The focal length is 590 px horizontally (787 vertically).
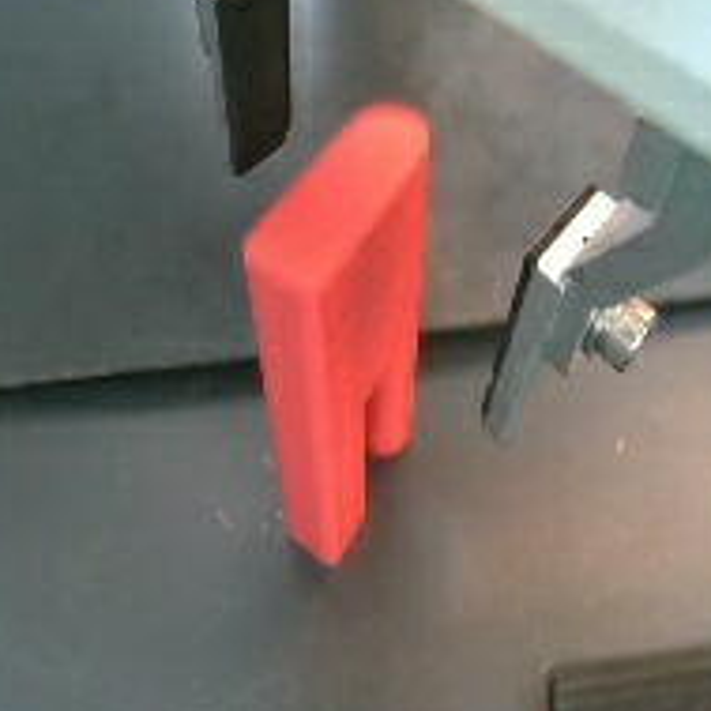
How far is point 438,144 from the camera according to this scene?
0.251 m

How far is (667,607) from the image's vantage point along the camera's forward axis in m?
0.201

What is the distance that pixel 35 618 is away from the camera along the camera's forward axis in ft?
0.658

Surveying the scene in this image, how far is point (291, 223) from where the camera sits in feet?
0.490

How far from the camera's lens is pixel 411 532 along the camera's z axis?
0.217m

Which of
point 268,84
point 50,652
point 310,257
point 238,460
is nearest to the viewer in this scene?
point 310,257

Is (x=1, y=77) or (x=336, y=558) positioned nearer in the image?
(x=336, y=558)

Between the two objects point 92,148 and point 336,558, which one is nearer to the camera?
point 336,558

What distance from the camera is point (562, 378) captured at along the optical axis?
9.98 inches

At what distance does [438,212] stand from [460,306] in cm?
3.1

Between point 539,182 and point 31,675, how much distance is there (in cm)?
24.0

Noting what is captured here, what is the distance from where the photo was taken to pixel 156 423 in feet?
0.801

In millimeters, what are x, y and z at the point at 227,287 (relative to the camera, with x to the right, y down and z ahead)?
(-54, -21, 246)

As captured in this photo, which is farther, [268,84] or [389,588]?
[389,588]

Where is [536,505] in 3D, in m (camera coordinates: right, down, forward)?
(0.068, 0.042, 0.222)

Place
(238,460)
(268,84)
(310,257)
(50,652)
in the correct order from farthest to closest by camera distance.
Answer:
(238,460), (50,652), (268,84), (310,257)

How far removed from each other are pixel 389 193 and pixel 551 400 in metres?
0.126

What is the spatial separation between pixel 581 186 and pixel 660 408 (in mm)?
77

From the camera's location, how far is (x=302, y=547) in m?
0.214

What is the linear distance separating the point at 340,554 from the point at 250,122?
115 millimetres

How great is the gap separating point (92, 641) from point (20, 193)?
0.461 feet

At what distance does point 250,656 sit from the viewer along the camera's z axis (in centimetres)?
19.4

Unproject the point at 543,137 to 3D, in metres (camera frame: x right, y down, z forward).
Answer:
(0.080, -0.069, 0.254)
